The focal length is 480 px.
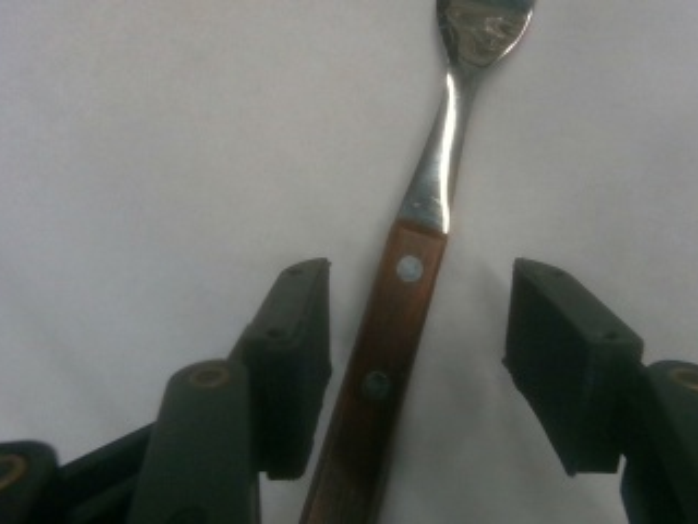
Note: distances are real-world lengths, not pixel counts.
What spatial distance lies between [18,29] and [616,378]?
0.160 metres

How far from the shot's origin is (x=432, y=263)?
11.2 cm

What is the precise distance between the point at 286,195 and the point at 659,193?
93 millimetres

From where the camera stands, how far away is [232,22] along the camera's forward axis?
125mm

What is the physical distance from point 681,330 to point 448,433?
0.205ft

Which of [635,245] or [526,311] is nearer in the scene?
[526,311]

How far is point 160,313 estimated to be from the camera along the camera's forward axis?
4.80 inches

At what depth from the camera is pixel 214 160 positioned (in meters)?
0.123

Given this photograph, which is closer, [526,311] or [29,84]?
[526,311]

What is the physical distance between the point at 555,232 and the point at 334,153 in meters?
0.059

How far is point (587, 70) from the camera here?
0.382 ft

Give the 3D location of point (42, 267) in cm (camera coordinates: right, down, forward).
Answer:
(-7.8, 0.1, 12.5)

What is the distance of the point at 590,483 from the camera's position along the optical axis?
111 millimetres

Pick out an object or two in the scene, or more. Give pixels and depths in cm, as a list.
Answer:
- handle [384, 361]: 11.2 cm

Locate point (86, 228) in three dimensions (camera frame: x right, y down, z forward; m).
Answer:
(-0.067, -0.009, 0.125)

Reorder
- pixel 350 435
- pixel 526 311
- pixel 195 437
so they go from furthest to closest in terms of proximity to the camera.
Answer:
pixel 350 435 > pixel 526 311 > pixel 195 437

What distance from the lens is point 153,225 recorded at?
123 millimetres

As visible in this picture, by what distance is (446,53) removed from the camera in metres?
0.120
